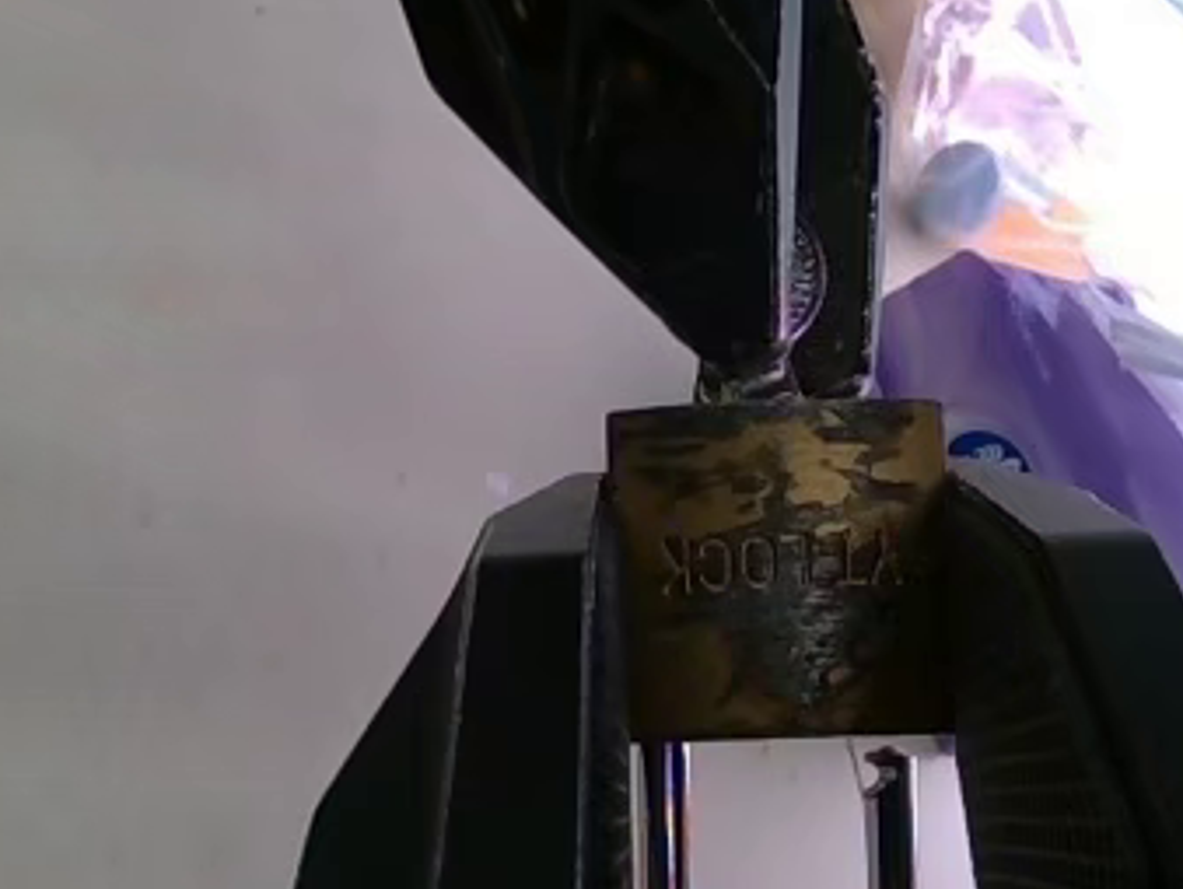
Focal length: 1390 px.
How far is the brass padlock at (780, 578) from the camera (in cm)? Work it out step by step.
Physical size ≈ 2.3 cm
Edges: (775, 404), (785, 733)
Size in pixels = √((785 - 775)² + (733 - 404)²) = 329 px
Depth = focal length · physical size / size in pixels = 1390 · 2.3 / 329 = 9.7 cm
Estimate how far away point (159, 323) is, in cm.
22.1
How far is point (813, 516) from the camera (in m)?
0.095
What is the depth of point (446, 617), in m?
0.076
